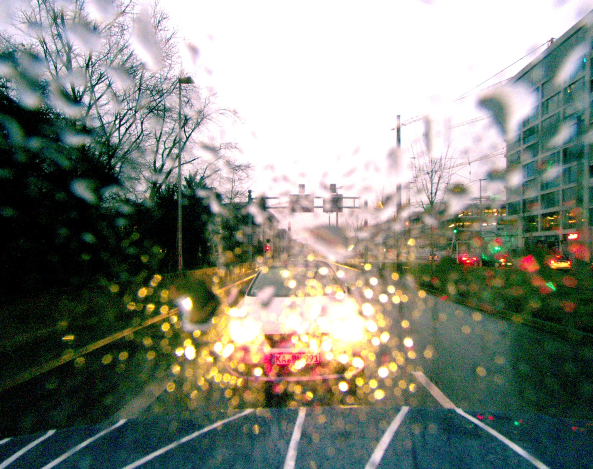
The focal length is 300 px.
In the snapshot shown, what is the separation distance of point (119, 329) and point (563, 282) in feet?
56.9

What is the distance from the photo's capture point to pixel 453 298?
9.09 meters

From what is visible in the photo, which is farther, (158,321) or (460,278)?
(460,278)

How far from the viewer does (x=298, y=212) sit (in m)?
29.3

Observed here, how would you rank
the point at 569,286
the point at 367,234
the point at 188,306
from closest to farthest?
the point at 188,306 → the point at 569,286 → the point at 367,234

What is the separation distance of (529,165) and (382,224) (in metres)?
47.4

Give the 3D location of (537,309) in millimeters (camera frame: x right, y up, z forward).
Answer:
(6213, -1922, 7460)

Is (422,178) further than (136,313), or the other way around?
(422,178)

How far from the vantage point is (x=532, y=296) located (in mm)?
9593

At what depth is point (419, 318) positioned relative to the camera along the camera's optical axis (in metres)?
7.07

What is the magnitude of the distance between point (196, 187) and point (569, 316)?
89.2ft

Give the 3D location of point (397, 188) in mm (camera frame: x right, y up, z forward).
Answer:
(6365, 2837, 18903)

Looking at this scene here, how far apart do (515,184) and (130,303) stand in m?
68.5

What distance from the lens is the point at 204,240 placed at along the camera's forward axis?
2164 centimetres

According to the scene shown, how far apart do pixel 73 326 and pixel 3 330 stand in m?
1.39

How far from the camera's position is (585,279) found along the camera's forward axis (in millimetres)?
15018

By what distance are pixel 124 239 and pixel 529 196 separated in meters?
62.8

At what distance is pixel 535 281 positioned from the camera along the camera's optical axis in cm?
1365

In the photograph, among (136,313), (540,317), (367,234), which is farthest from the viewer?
(367,234)

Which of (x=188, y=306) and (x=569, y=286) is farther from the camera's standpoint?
(x=569, y=286)

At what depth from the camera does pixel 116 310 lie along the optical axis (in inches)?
288

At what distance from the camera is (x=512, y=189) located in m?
57.5

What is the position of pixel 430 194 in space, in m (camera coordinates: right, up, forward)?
(6.08, 1.76, 13.57)
